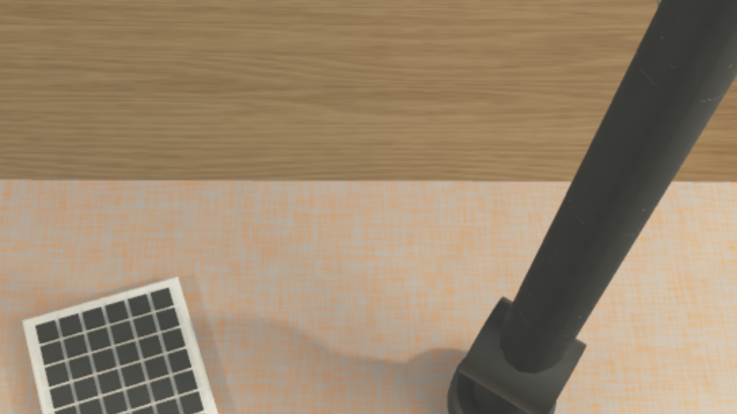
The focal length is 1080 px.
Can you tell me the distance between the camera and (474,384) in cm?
86.1

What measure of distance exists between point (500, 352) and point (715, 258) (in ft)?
0.998

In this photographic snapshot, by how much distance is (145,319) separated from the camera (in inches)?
35.05

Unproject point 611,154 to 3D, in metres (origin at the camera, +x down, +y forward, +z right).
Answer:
(-0.029, 0.582, 0.132)

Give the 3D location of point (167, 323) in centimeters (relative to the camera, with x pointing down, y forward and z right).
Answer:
(9.6, 89.0, -16.5)

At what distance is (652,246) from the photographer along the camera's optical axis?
969 millimetres

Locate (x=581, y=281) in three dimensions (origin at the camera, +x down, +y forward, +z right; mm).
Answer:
(46, 664, 132)

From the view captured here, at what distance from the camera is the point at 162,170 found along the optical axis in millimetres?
1857

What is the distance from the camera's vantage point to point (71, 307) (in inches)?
35.26

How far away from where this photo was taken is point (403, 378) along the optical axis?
2.944 ft

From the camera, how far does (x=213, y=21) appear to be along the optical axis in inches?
79.19

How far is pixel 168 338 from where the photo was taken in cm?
88.4

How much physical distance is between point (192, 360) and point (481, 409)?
0.237 meters

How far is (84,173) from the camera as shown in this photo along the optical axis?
1.845m
